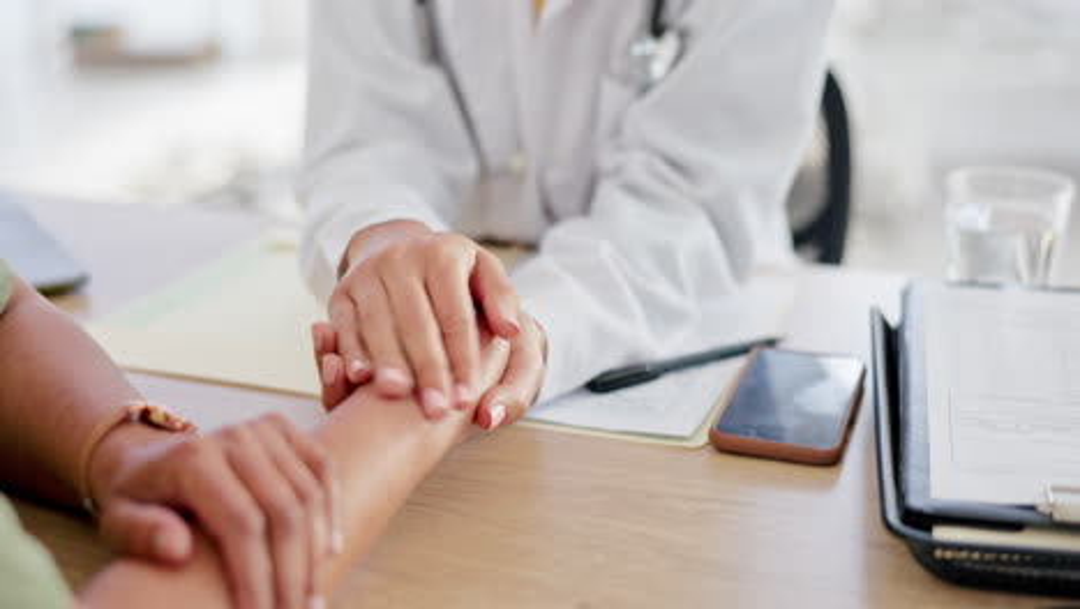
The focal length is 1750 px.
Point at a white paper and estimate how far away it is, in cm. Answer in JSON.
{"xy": [686, 386], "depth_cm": 105.5}
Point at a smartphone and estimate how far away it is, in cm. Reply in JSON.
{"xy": [792, 407], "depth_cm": 100.3}
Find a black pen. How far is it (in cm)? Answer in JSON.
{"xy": [670, 365], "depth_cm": 107.7}
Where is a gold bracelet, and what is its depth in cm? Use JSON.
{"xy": [114, 423], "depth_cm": 90.3}
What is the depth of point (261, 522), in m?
0.796
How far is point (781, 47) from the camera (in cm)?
119.2
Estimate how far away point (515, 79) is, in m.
1.300
